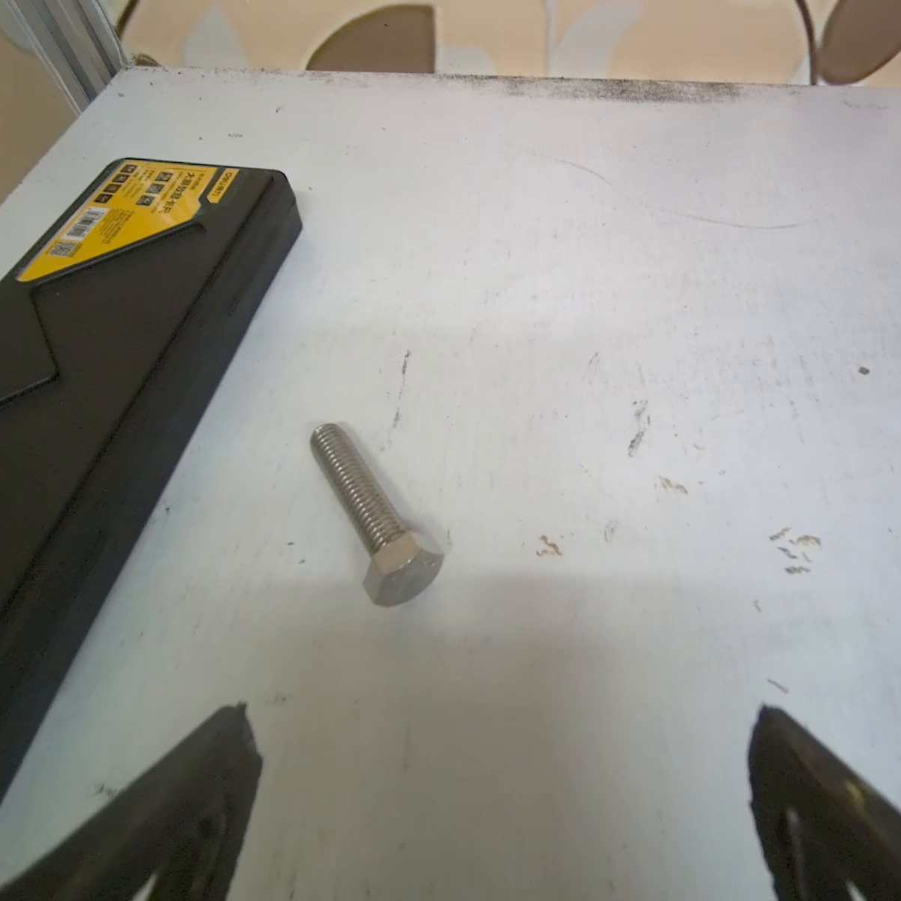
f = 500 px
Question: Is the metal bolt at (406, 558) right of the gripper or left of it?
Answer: left

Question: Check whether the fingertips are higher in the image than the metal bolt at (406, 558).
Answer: no

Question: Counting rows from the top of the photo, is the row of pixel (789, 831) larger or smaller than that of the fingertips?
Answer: larger

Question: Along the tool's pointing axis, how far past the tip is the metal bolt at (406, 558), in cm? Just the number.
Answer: 5.4

